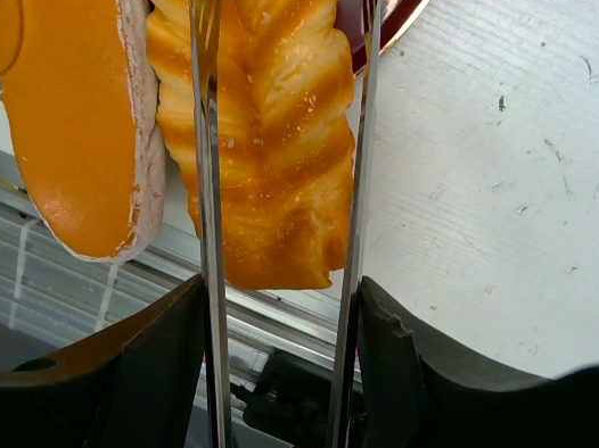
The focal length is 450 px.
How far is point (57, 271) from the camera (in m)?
0.329
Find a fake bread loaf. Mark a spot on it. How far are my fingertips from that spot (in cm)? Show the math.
Where the fingertips would meet: at (282, 284), depth ≈ 14.9 cm
Fake bread loaf: at (64, 17), depth ≈ 20.1 cm
Ahead = object depth - fingertip depth = 20.1 - 14.9 = 5.2 cm
Right of the fingertips ≈ -10.1 cm
Down from the fingertips ≈ -11.6 cm
Straight-line distance = √(ahead² + right² + down²) = √(5.2² + (-10.1)² + (-11.6)²) = 16.2 cm
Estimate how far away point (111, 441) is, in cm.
7.2
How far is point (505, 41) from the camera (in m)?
0.235
